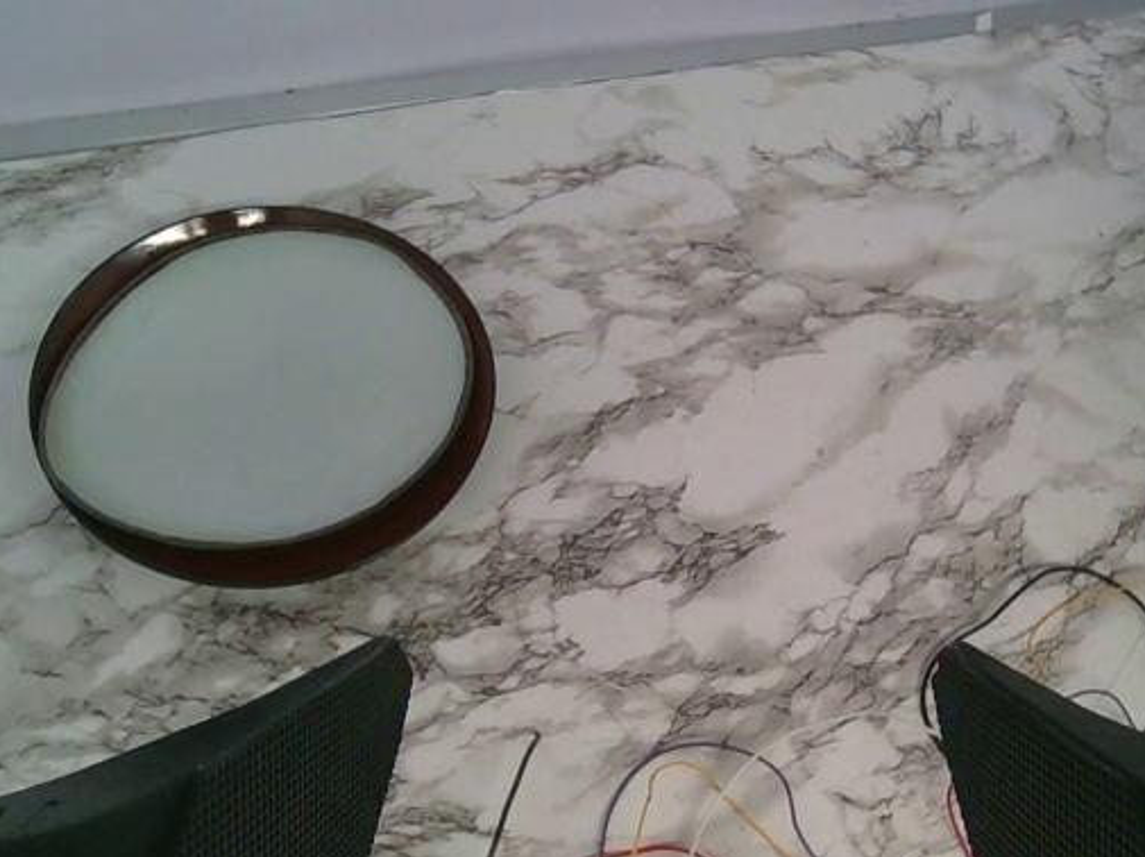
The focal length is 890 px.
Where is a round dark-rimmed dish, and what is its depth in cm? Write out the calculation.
Location: (372, 531)
Opposite edges: (30, 396), (493, 396)
Apparent size = 493 - 30 = 463 px
True size ~ 20.1 cm
Distance = focal length * true size / apparent size = 890 * 20.1 / 463 = 38.6 cm
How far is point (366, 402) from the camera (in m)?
0.42
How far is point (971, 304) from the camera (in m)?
0.55
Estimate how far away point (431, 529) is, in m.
0.43
